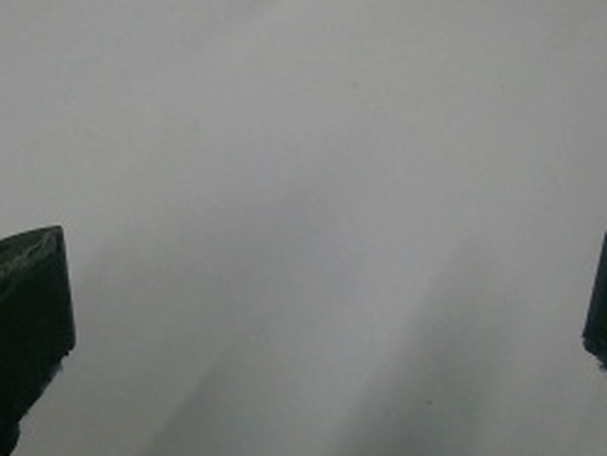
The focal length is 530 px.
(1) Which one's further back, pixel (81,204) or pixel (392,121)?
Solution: pixel (392,121)
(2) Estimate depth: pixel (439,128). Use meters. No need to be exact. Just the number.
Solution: 0.19
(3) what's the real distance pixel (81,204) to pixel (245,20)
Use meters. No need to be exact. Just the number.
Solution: 0.10
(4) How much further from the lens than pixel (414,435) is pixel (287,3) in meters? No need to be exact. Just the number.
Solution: 0.09
